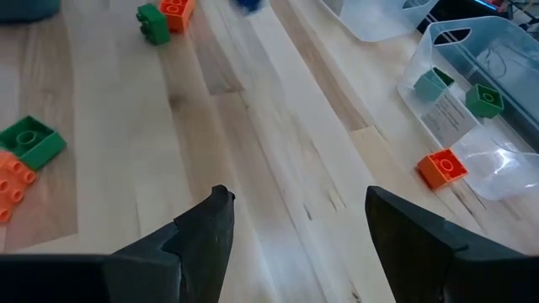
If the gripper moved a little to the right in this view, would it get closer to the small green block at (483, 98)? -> yes
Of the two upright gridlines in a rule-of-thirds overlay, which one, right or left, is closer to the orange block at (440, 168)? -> right
